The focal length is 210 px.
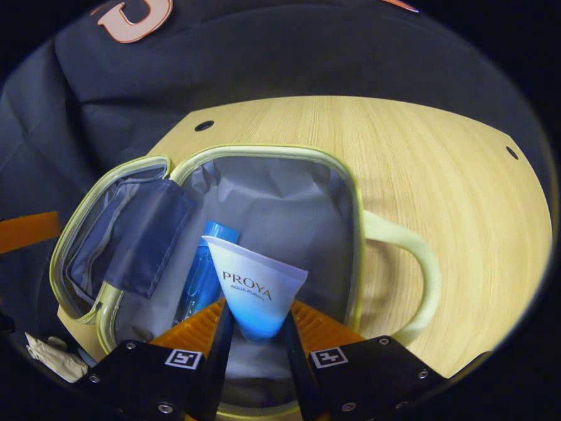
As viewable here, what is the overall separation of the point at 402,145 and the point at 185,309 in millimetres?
407

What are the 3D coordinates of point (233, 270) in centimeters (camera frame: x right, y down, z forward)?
(-2.4, 3.5, 9.9)

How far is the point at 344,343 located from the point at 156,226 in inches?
8.35

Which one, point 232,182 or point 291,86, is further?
point 291,86

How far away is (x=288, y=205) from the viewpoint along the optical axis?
240 millimetres

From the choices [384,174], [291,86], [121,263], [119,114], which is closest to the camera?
[121,263]

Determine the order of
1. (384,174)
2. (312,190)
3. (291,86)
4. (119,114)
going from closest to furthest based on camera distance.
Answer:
(312,190)
(384,174)
(291,86)
(119,114)

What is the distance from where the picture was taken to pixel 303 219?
227 millimetres

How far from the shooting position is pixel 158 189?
0.21 m

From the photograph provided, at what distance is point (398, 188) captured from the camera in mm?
236

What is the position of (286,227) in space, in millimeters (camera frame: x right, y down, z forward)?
(7, 22, 226)

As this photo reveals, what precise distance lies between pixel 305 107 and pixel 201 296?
1.435 feet

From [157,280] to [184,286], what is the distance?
0.03 m

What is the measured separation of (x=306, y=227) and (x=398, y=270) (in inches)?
4.61

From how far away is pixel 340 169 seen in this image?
0.609 ft

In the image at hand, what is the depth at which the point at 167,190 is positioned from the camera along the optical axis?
20.7cm

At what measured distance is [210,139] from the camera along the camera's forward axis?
0.38 metres

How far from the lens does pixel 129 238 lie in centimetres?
16.7

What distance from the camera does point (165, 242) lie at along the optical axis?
0.656 feet

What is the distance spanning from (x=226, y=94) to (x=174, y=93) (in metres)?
0.17

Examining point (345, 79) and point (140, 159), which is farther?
point (345, 79)

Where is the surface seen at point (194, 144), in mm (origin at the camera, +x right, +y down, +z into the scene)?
(-182, -166, 389)

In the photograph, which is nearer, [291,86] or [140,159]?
[140,159]
